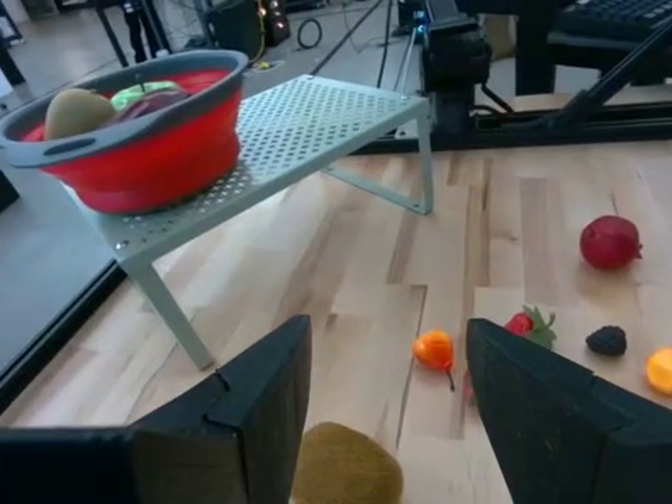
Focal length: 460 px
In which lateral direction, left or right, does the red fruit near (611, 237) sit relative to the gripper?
Right
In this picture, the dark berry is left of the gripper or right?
Right
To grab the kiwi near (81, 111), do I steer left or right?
Left
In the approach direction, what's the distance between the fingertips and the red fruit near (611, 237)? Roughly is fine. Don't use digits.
Twenty-seven centimetres
